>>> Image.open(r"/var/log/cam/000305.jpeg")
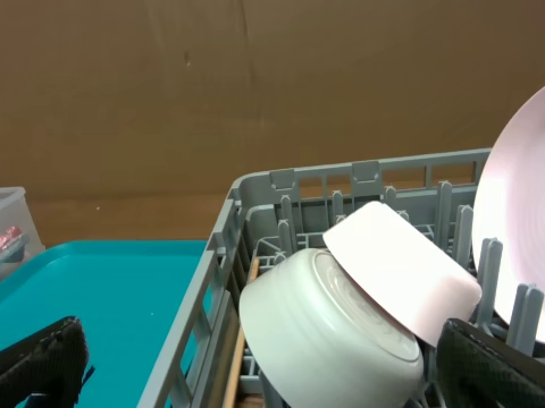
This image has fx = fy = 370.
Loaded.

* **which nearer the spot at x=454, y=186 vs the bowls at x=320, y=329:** bowls at x=320, y=329
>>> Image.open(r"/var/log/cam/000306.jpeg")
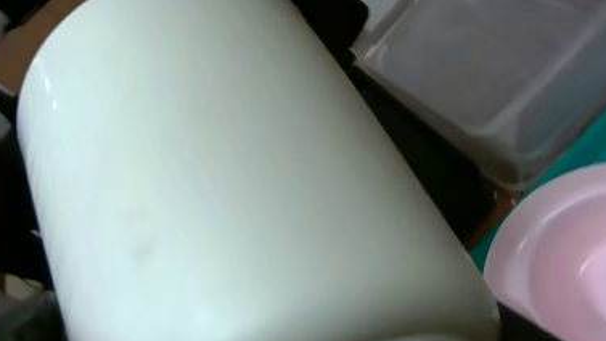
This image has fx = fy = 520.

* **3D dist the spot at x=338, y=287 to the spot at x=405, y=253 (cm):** 1.2
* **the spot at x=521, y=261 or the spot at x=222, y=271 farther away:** spot at x=521, y=261
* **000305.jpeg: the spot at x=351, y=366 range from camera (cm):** 18.1
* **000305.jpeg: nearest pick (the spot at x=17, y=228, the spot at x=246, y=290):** spot at x=246, y=290
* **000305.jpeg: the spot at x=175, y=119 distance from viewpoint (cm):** 62.0
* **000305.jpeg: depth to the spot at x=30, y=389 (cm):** 7.2
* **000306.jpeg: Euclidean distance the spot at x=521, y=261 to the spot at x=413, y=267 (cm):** 36.3
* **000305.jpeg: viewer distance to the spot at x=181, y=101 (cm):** 60.4
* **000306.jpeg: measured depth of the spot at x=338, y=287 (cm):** 6.8
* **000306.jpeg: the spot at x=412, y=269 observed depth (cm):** 7.3
